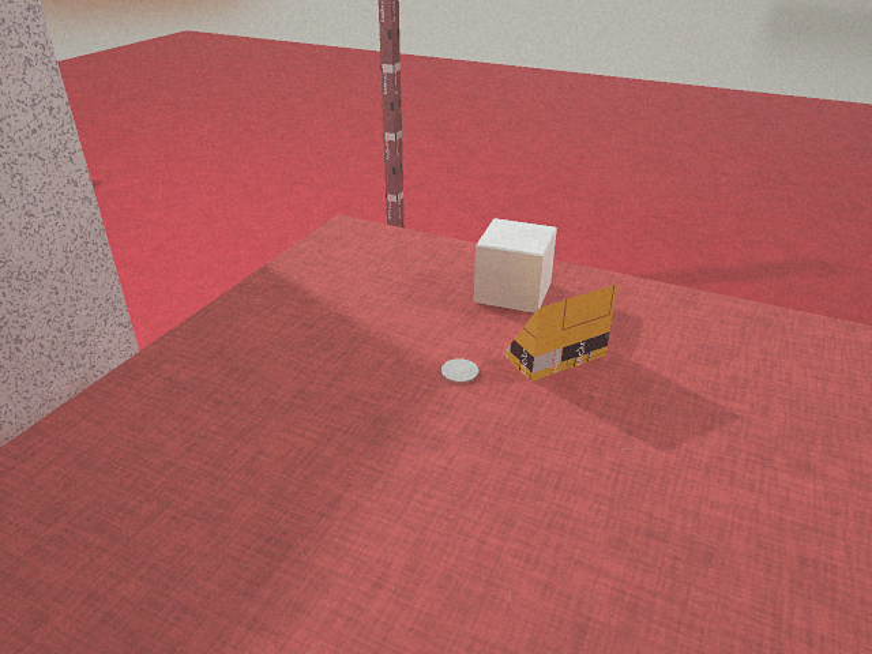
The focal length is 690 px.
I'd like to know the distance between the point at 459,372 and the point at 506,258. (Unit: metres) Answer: approx. 0.09 m
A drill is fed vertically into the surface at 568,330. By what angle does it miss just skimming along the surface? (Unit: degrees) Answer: approx. 0 degrees
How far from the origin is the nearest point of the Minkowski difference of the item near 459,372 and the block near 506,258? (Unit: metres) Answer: approx. 0.07 m
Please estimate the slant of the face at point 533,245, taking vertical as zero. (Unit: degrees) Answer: approx. 89 degrees
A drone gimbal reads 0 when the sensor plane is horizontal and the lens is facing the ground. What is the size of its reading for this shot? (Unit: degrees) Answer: approx. 57 degrees
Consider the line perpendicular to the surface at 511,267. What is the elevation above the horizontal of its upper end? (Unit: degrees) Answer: approx. 0 degrees
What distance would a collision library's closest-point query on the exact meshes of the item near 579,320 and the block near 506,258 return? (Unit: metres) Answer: approx. 0.03 m
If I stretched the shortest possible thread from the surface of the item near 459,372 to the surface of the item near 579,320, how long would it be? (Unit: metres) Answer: approx. 0.02 m
